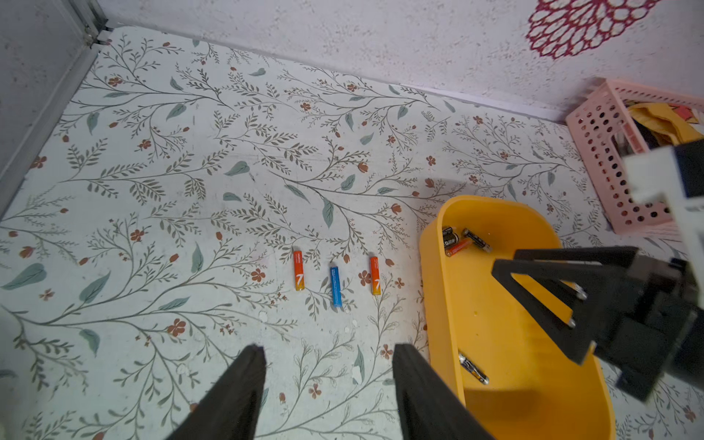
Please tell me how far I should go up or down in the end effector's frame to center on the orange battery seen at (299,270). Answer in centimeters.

8.8 cm down.

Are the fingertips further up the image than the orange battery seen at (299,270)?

No.

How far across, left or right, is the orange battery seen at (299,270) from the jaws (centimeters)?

4.2 cm to the left.

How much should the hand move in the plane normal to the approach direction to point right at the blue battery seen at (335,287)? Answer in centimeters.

0.2 cm to the left; 10.6 cm down.

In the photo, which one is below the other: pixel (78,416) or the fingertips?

Pixel (78,416).

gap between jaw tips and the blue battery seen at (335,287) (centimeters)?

18.9 cm.

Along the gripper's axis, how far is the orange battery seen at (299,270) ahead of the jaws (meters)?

0.163 m.

